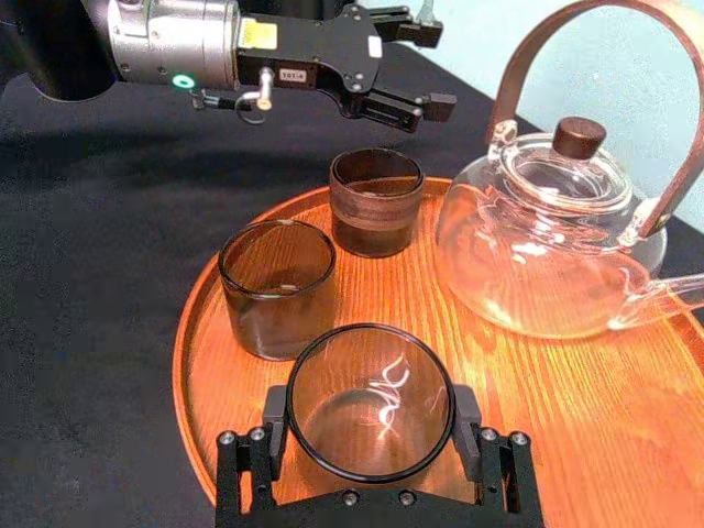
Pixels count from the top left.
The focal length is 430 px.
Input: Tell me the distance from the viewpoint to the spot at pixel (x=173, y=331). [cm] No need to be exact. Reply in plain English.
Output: Close to 28 centimetres.
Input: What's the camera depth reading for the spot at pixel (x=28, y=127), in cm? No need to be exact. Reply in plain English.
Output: It's roughly 48 centimetres from the lens.
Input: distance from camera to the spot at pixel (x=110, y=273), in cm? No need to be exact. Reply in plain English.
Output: Maybe 32 centimetres.
